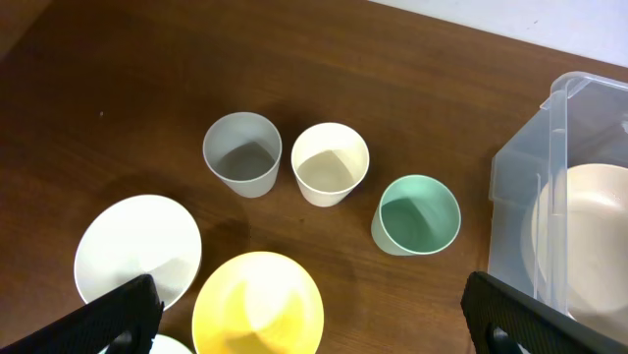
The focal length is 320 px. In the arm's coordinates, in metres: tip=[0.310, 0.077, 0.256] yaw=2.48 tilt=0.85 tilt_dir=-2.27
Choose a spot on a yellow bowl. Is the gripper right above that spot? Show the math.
Yellow bowl: at (258, 308)
Where the gripper would land: (302, 304)
Offset right in the image: about -0.045 m
Offset up in the image: about -0.004 m
Image right, in the arm's axes = (cos(yaw), sin(yaw)) = (cos(2.48), sin(2.48)) = (-0.789, 0.614)
Image up, in the arm's axes = (-sin(yaw), cos(yaw)) = (-0.614, -0.789)
Move = offset right * image right + offset up * image up = -0.045 * (-0.789, 0.614) + (-0.004) * (-0.614, -0.789) = (0.038, -0.024) m
New position = tip + move = (0.310, 0.077) + (0.038, -0.024) = (0.348, 0.053) m
Distance to move = sqrt(0.038^2 + (-0.024)^2) = 0.045 m
Lined up (within 0.02 m)? 0.045 >= 0.02, so no
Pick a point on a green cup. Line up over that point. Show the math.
Green cup: at (415, 226)
Where the gripper would land: (302, 304)
Offset right in the image: about 0.131 m
Offset up in the image: about 0.086 m
Image right, in the arm's axes = (cos(yaw), sin(yaw)) = (cos(2.48), sin(2.48)) = (-0.789, 0.614)
Image up, in the arm's axes = (-sin(yaw), cos(yaw)) = (-0.614, -0.789)
Move = offset right * image right + offset up * image up = 0.131 * (-0.789, 0.614) + 0.086 * (-0.614, -0.789) = (-0.156, 0.013) m
New position = tip + move = (0.310, 0.077) + (-0.156, 0.013) = (0.154, 0.090) m
Distance to move = sqrt((-0.156)^2 + 0.013^2) = 0.157 m
Lined up before the move (within 0.02 m)? 0.157 >= 0.02, so no
